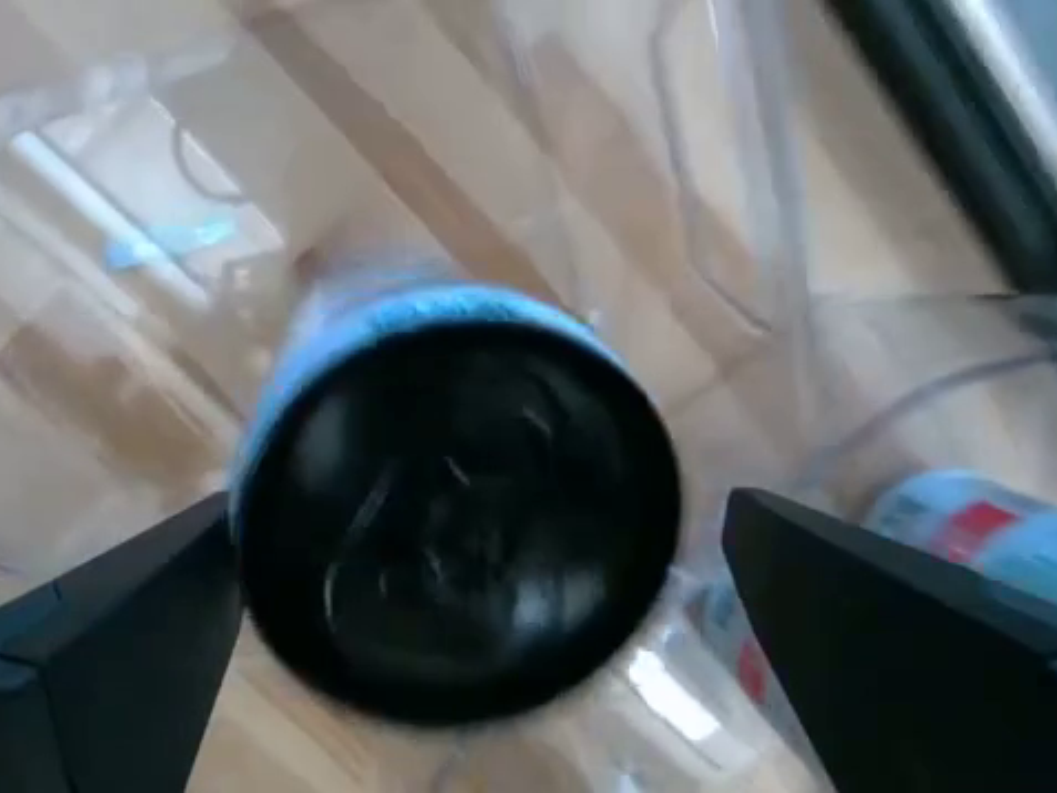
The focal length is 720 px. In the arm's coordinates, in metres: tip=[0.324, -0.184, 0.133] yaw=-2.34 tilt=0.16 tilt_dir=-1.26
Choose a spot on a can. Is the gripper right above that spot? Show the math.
Can: at (457, 510)
Going straight down, the gripper lands at: (498, 515)
Offset right in the picture ≈ -0.008 m
Offset up in the picture ≈ 0.009 m
Picture right, in the arm's axes = (cos(yaw), sin(yaw)) = (cos(-2.34), sin(-2.34)) = (-0.696, -0.718)
Picture up, in the arm's axes = (-sin(yaw), cos(yaw)) = (0.718, -0.696)
Move = offset right × picture right + offset up × picture up = -0.008 × (-0.696, -0.718) + 0.009 × (0.718, -0.696) = (0.012, -0.001) m
Target = tip + move = (0.324, -0.184) + (0.012, -0.001) = (0.336, -0.185) m
Length of the move = √(0.012² + (-0.001)²) = 0.012 m
Lined up (within 0.02 m)? 0.012 < 0.02, so yes
